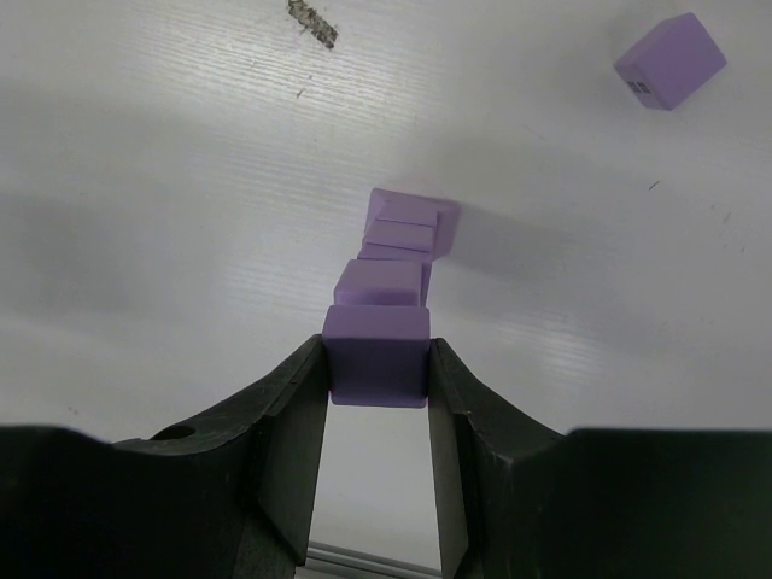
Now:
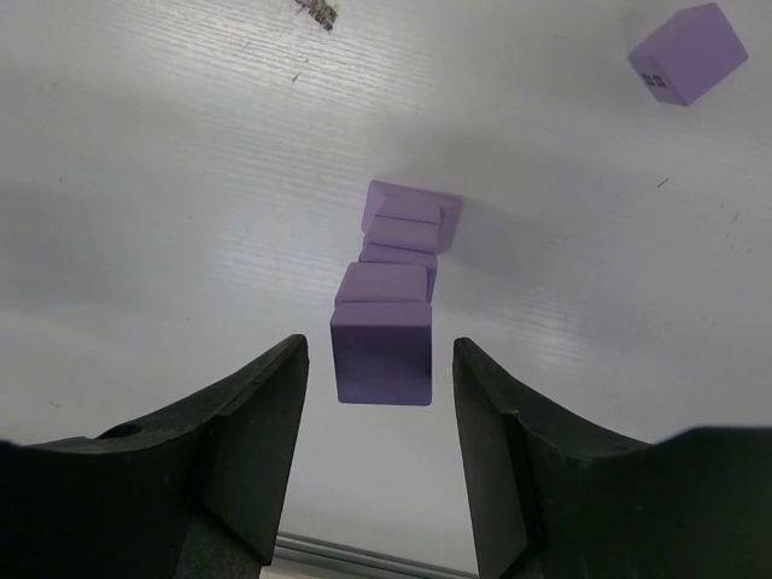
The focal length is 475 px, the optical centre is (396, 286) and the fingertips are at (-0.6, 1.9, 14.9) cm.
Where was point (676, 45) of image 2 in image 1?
[657, 53]
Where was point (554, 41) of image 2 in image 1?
[543, 53]
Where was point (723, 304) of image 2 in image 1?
[720, 304]
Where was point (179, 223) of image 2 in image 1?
[191, 234]
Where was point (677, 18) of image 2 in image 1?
[658, 29]
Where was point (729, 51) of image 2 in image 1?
[708, 58]
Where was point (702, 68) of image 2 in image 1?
[683, 74]
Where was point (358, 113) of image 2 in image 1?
[359, 125]
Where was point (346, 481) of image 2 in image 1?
[355, 486]
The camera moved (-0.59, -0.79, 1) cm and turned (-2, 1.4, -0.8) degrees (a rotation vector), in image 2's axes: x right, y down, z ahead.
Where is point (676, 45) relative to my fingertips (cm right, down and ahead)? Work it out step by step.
Match in image 1: (657, 53)
Lens distortion: small
Without the rotation = (657, 53) rotated by (2, -1.4, 0.8) degrees = (650, 39)
Parallax in x = 650 − 676 = -26 px
Pixels from centre = 650 − 396 = 254 px
Depth = (focal length × move right − pixels from centre × move ahead) ÷ parallax = (475 × (-0.59) − 254 × 1) ÷ (-26) = (-280.25 − 254) ÷ (-26) = -534.25 ÷ (-26) = 20.5 cm
Right of the camera ≈ 12.2 cm
Down from the camera ≈ -10.5 cm
Offset = (right, down, depth) − fingertips = (12.2, -10.5, 20.5) − (-0.6, 1.9, 14.9) = (12.8, -12.4, 5.6) cm
Would the fingertips close on that exact spot? no
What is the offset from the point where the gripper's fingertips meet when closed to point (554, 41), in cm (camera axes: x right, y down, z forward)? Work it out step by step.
Match in image 1: (543, 53)
Lens distortion: small
Without the rotation = (543, 53) rotated by (2, -1.4, 0.8) degrees = (536, 36)
Parallax in x = 536 − 554 = -18 px
Pixels from centre = 536 − 396 = 140 px
Depth = (focal length × move right − pixels from centre × move ahead) ÷ parallax = (475 × (-0.59) − 140 × 1) ÷ (-18) = (-280.25 − 140) ÷ (-18) = -420.25 ÷ (-18) = 23.3 cm
Right of the camera = (x − centre x) × depth ÷ focal length = (554 − 396) × 23.3 ÷ 475 = 7.8 cm
Down from the camera = (y − centre y) × depth ÷ focal length = (41 − 286) × 23.3 ÷ 475 = -12.0 cm
Offset = (right, down, depth) − fingertips = (7.8, -12.0, 23.3) − (-0.6, 1.9, 14.9) = (8.4, -13.9, 8.4) cm
Would the fingertips close on that exact spot? no
